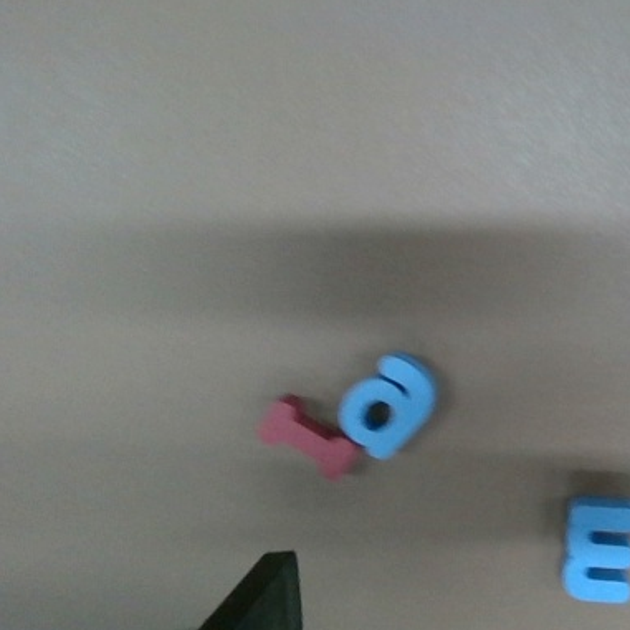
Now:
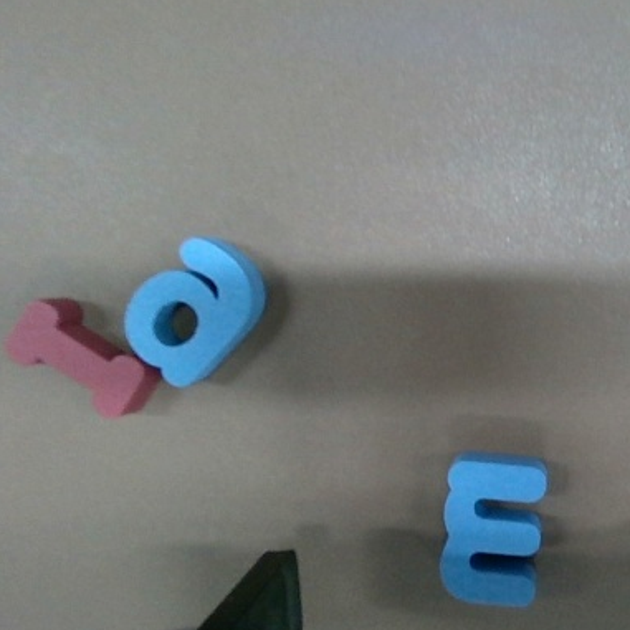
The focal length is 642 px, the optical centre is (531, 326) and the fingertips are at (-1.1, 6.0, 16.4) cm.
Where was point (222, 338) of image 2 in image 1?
[409, 423]
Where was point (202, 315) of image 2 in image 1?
[395, 408]
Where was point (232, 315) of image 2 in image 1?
[416, 408]
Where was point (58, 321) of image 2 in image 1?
[292, 415]
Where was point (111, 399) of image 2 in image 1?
[330, 467]
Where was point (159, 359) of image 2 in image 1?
[364, 440]
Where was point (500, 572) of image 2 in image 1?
[606, 580]
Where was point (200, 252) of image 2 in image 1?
[392, 365]
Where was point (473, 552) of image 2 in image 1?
[587, 567]
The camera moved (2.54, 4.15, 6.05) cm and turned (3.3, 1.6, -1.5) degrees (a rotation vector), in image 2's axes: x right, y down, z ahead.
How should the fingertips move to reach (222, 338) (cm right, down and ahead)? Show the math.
Same point in image 1: (409, 423)
Lens distortion: small
With the camera's turn undone = (409, 423) rotated by (-3.3, -1.6, 1.5) degrees = (386, 458)
Disparity in x = 386 - 222 = 164 px
Pixels from centre = 386 - 531 = -145 px
Depth = (focal length * move right - pixels from centre * move ahead) / disparity = (642 * 2.54 - (-145) * 6.05) / 164 = (1630.68 - (-877.25)) / 164 = 2507.93 / 164 = 15.3 cm
Right of the camera = (x - centre x) * depth / focal length = (222 - 531) * 15.3 / 642 = -7.4 cm
Down from the camera = (y - centre y) * depth / focal length = (338 - 326) * 15.3 / 642 = 0.3 cm
From the fingertips = (right, down, depth) - fingertips = (-7.4, 0.3, 15.3) - (-1.1, 6.0, 16.4) = (-6.3, -5.7, -1.1) cm
If I closed now, would that point be between the fingertips? no
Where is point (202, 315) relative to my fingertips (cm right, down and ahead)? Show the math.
Same point in image 1: (395, 408)
Lens distortion: small
With the camera's turn undone = (395, 408) rotated by (-3.3, -1.6, 1.5) degrees = (372, 443)
Disparity in x = 372 - 202 = 170 px
Pixels from centre = 372 - 531 = -159 px
Depth = (focal length * move right - pixels from centre * move ahead) / disparity = (642 * 2.54 - (-159) * 6.05) / 170 = (1630.68 - (-961.95)) / 170 = 2592.63 / 170 = 15.3 cm
Right of the camera = (x - centre x) * depth / focal length = (202 - 531) * 15.3 / 642 = -7.8 cm
Down from the camera = (y - centre y) * depth / focal length = (315 - 326) * 15.3 / 642 = -0.3 cm
From the fingertips = (right, down, depth) - fingertips = (-7.8, -0.3, 15.3) - (-1.1, 6.0, 16.4) = (-6.7, -6.3, -1.1) cm
If I closed now, would that point be between the fingertips? no
